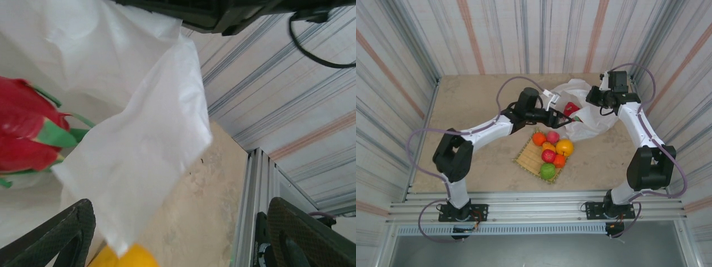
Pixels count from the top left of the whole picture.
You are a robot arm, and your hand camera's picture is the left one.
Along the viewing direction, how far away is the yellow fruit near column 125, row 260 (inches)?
8 inches
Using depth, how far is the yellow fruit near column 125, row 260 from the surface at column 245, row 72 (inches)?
19 inches
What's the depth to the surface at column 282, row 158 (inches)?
26 inches
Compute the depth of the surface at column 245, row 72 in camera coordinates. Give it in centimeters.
54 centimeters
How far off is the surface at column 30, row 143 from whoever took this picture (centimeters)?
20 centimeters
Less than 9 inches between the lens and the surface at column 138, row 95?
yep
